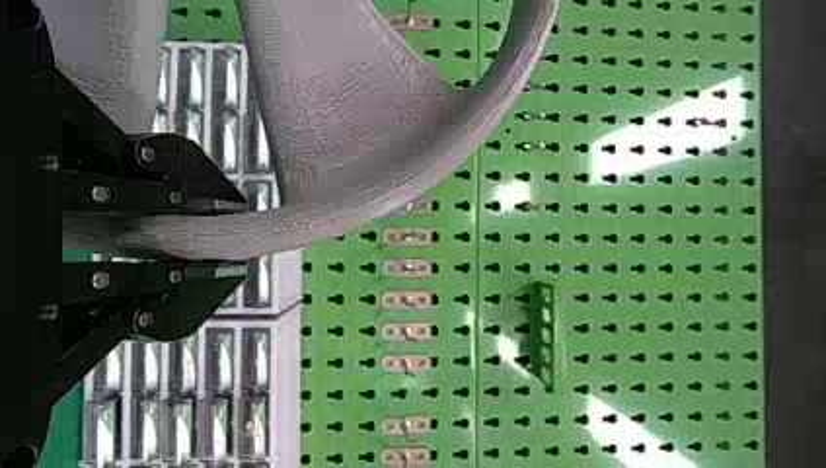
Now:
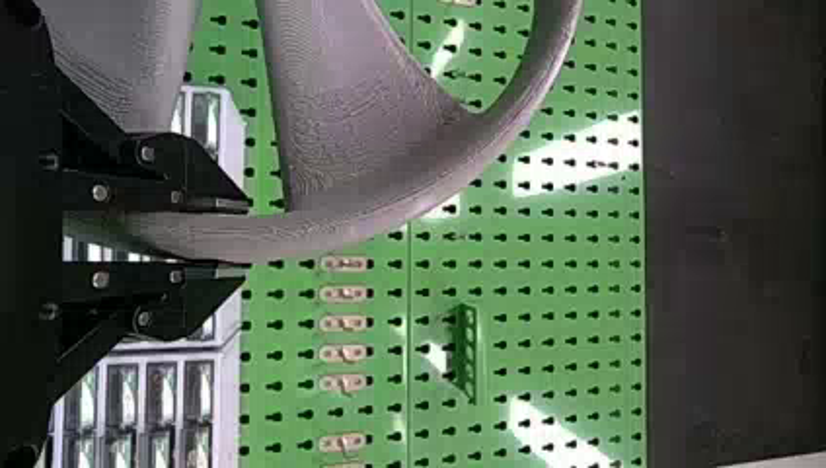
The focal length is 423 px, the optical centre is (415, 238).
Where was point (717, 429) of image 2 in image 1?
out of view
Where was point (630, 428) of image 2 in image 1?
[742, 433]
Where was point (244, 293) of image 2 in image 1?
[304, 266]
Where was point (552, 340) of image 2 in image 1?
[643, 325]
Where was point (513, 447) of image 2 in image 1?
[596, 445]
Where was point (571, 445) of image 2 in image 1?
[667, 448]
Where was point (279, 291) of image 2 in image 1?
[340, 264]
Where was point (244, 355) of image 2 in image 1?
[305, 330]
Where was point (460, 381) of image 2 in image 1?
[535, 367]
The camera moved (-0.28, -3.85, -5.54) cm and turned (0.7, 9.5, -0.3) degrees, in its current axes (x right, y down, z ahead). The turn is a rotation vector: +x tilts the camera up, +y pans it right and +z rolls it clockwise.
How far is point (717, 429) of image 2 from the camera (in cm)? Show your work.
Match in image 1: out of view, so can't triangulate
Depth ≈ 94.1 cm
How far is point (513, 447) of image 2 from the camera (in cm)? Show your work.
Match in image 1: (596, 445)
Lens distortion: small
With the camera's turn undone = (596, 445) rotated by (-0.7, -9.5, 0.3) degrees = (518, 441)
Parallax in y = 441 − 447 = -6 px, too small to triangulate
Depth ≈ 75.8 cm
